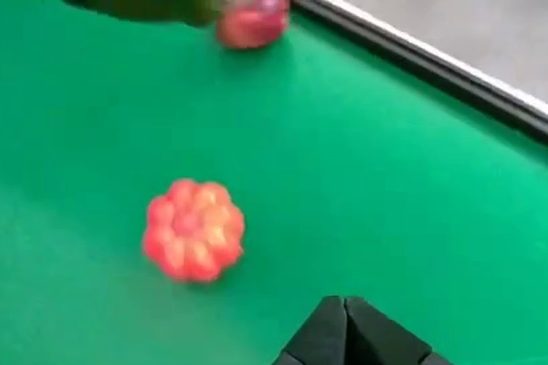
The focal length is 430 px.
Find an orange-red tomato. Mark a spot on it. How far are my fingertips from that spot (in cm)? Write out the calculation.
Where the fingertips would meet: at (349, 315), depth ≈ 10.9 cm
Orange-red tomato: at (195, 220), depth ≈ 34.1 cm
Forward = object depth - fingertip depth = 34.1 - 10.9 = 23.2 cm
Right of the fingertips ≈ -9.9 cm
Down from the fingertips ≈ -3.5 cm
Distance = √(forward² + right² + down²) = √(23.2² + (-9.9)² + (-3.5)²) = 25.5 cm
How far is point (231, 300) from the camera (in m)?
0.374
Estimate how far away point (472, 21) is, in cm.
156.2
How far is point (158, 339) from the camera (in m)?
0.366
